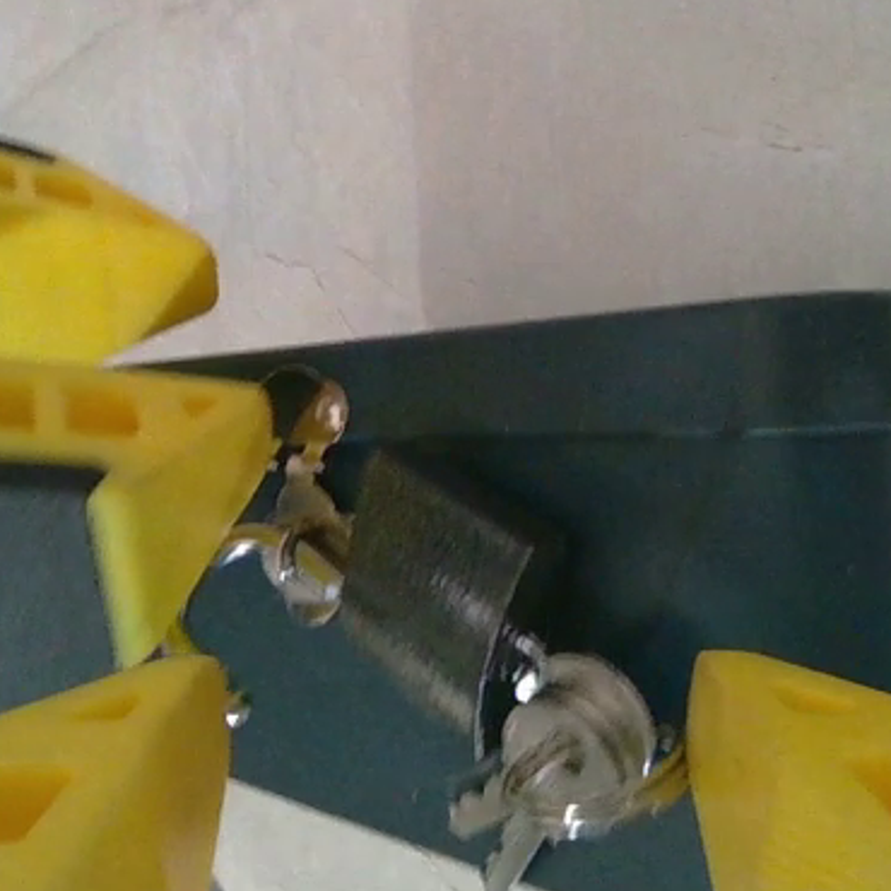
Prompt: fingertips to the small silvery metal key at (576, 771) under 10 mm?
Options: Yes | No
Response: No

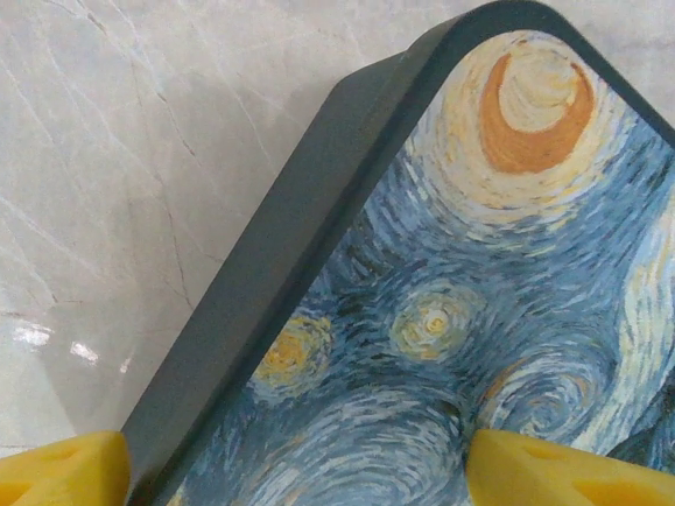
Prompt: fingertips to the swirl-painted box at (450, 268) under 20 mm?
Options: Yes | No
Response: No

